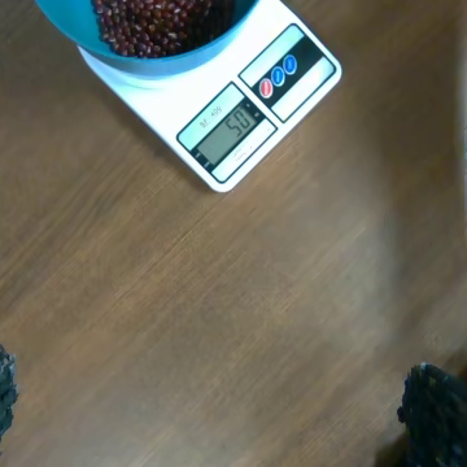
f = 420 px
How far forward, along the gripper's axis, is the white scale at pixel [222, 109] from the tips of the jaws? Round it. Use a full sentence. The fingertips would come level with the white scale at pixel [222, 109] after a forward move of 29 cm.
